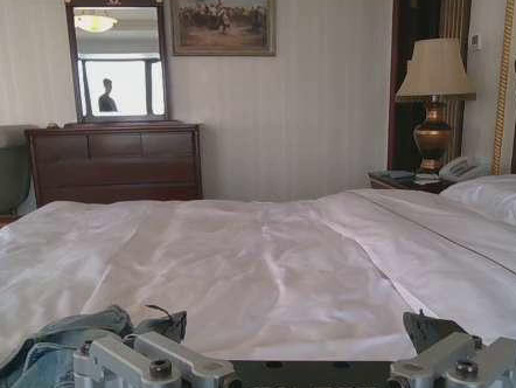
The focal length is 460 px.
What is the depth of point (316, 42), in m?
3.650
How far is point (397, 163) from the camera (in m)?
3.797
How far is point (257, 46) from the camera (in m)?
3.586
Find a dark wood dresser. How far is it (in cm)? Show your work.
Pixel: (84, 163)
Endpoints: (33, 166), (199, 158)
Span in pixels = √((199 − 33)² + (166 − 158)²) = 166 px
Physical span ≈ 112.6 cm
Distance = focal length × physical span ÷ span in pixels = 460 × 112.6 ÷ 166 = 312.0 cm
